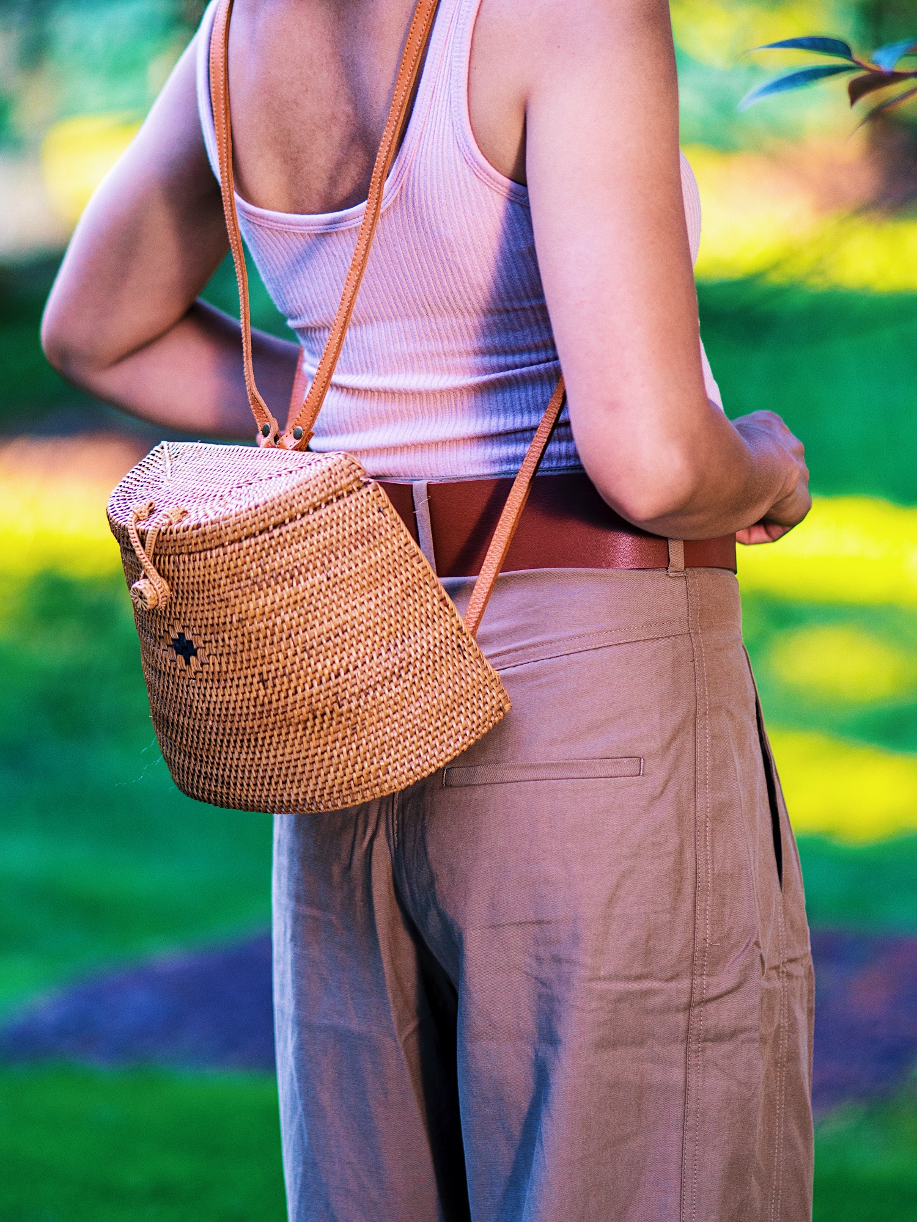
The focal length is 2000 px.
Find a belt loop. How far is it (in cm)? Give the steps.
Location: (423, 520)
Edges: (417, 479), (434, 572)
Apparent size = sqrt((434 - 417)^2 + (572 - 479)^2) = 95 px
Actual size: about 6.8 cm
Depth = focal length * actual size / apparent size = 2000 * 6.8 / 95 = 143.2 cm
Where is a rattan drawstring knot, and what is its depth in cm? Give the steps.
Location: (151, 578)
Edges: (147, 610), (154, 501)
Apparent size = sqrt((154 - 147)^2 + (610 - 501)^2) = 109 px
Actual size: about 7.2 cm
Depth = focal length * actual size / apparent size = 2000 * 7.2 / 109 = 132.1 cm
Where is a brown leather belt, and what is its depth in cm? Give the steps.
Location: (543, 528)
Edges: (396, 508), (733, 552)
Apparent size = sqrt((733 - 396)^2 + (552 - 508)^2) = 340 px
Actual size: about 23.8 cm
Depth = focal length * actual size / apparent size = 2000 * 23.8 / 340 = 140.0 cm
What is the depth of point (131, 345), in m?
1.788
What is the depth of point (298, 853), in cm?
152.4
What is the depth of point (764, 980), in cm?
141.3
